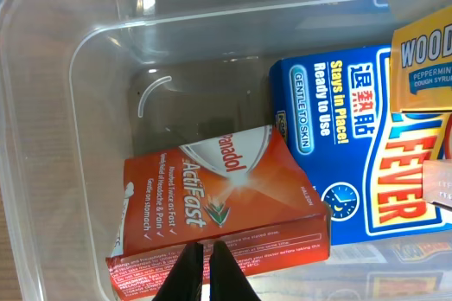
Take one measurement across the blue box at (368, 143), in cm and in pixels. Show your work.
Real size ≈ 10.2 cm
Opposite edges: (347, 50), (389, 236)
Apparent size = sqrt((389 - 347)^2 + (236 - 50)^2) = 191 px
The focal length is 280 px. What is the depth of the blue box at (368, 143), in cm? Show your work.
Depth = focal length * real size / apparent size = 280 * 10.2 / 191 = 15.0 cm
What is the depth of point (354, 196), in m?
0.15
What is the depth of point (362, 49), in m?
0.14
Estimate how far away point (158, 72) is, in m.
0.17
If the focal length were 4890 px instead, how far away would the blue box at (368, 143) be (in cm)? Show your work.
Depth = focal length * real size / apparent size = 4890 * 10.2 / 191 = 261.1 cm
